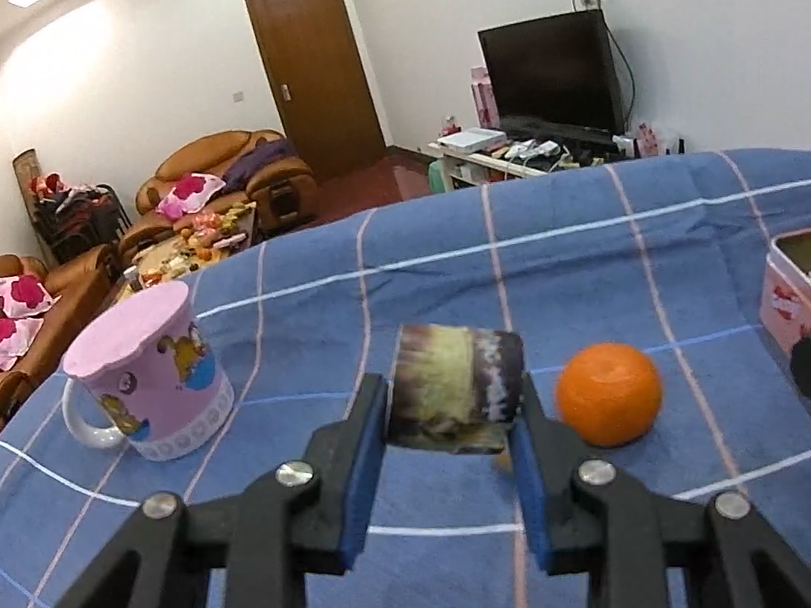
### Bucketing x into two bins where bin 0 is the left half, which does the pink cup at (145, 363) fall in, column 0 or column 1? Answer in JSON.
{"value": "column 0"}

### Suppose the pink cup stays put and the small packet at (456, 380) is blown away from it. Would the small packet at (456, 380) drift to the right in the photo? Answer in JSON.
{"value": "yes"}

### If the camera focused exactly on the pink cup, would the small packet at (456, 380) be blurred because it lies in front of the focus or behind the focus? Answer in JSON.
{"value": "in front of the focus"}

